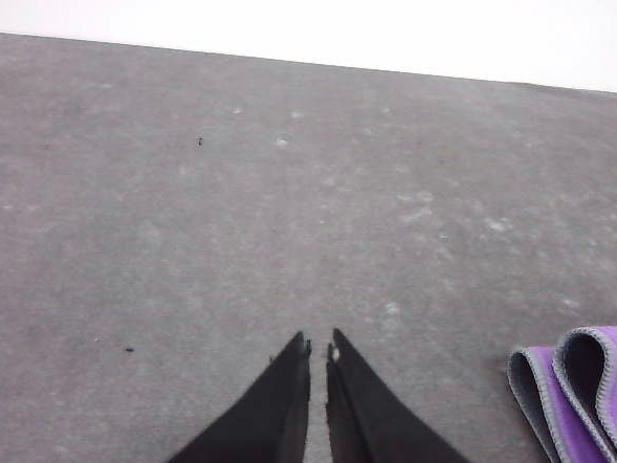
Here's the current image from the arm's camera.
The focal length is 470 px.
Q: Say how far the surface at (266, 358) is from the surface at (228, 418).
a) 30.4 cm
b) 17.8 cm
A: b
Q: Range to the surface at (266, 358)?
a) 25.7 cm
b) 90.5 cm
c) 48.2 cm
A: a
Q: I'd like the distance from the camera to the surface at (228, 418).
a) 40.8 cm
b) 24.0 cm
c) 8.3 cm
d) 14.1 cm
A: c
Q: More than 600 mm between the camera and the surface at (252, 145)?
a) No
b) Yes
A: a
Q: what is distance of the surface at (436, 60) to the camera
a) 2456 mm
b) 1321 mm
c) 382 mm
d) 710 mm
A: d
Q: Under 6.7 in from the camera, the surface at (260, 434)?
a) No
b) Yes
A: b
